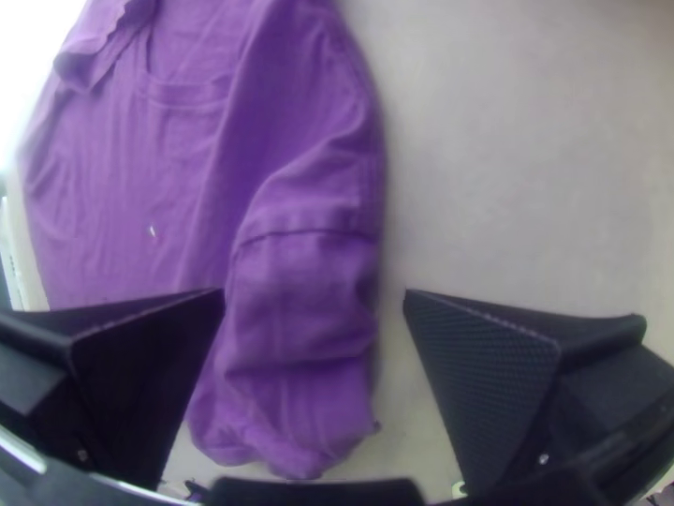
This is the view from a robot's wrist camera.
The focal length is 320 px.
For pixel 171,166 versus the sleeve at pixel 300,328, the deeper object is pixel 171,166.
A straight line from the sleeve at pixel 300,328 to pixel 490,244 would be 0.080 m long.
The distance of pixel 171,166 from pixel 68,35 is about 0.326 m.
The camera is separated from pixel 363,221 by 0.118 m.
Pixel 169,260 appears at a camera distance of 0.192 m.
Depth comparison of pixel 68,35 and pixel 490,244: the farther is pixel 68,35.
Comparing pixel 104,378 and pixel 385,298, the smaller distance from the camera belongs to pixel 104,378.
